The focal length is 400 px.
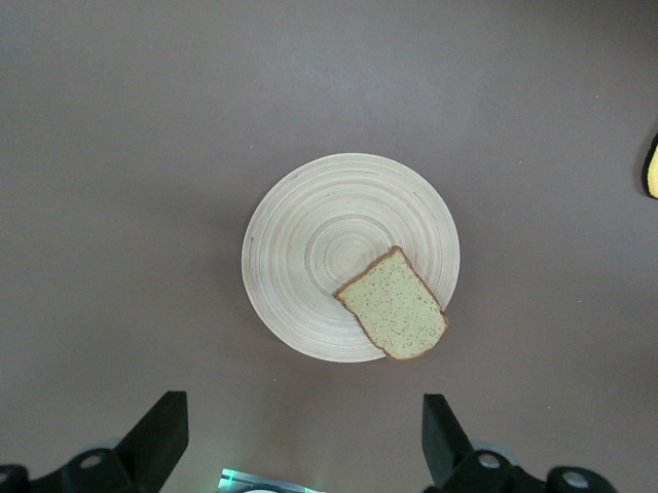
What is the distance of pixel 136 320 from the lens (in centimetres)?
60.2

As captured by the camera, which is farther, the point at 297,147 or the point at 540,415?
the point at 540,415

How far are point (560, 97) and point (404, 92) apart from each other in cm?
21.2

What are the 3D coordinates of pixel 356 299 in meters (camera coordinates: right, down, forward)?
(0.034, 0.069, 0.572)

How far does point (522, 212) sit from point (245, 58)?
0.438m

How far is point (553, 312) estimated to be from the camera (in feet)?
2.026

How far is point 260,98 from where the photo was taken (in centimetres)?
52.4

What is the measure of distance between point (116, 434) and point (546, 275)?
2.410 ft

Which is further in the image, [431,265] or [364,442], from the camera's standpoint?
[364,442]

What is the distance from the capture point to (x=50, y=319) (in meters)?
0.597

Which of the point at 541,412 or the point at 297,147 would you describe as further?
the point at 541,412

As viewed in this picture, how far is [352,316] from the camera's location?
595 millimetres

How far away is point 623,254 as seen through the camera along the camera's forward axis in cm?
59.4

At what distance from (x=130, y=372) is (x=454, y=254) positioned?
52.9 centimetres

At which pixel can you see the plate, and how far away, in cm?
[308,247], 57.1 cm

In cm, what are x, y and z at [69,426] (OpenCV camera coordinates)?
(-43.1, 28.8, 64.7)

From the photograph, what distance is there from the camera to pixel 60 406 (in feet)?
2.089

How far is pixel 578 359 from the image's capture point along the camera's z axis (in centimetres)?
64.0
